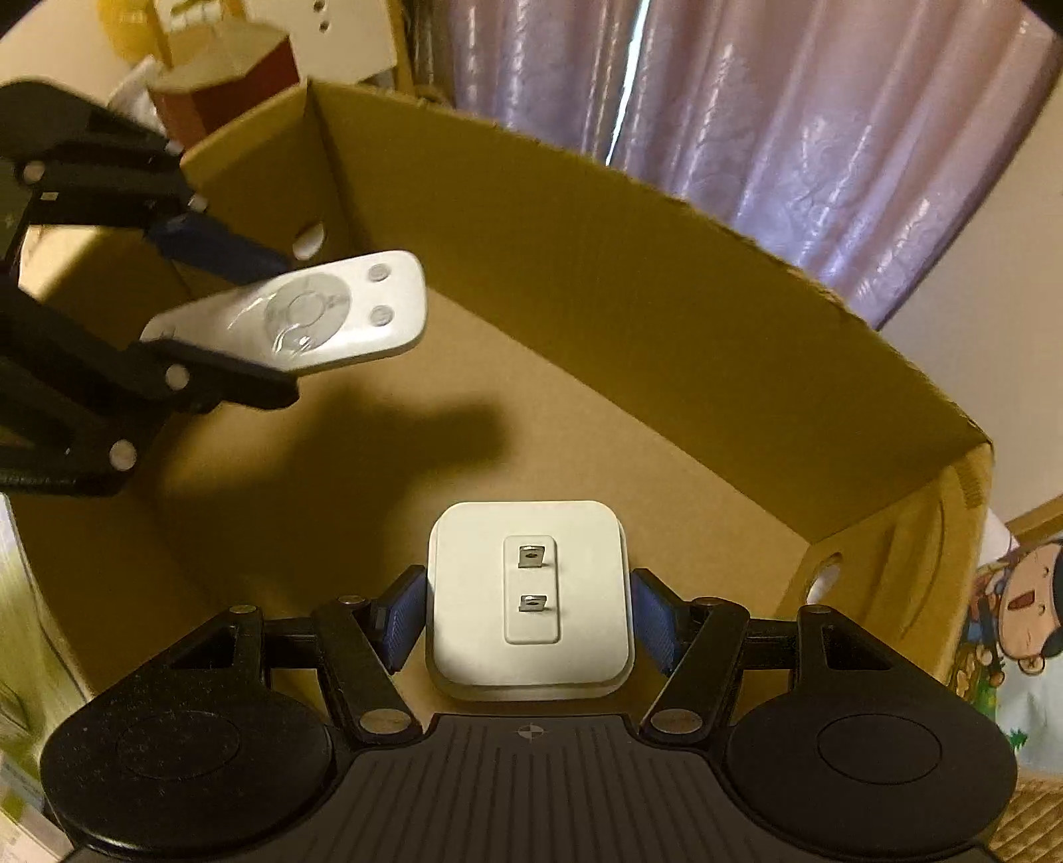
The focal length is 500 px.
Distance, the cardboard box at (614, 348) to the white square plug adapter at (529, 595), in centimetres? 12.3
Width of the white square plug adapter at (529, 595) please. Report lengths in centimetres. 5.3
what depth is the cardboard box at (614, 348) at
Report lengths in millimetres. 208
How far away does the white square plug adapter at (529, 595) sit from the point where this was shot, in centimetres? 12.4
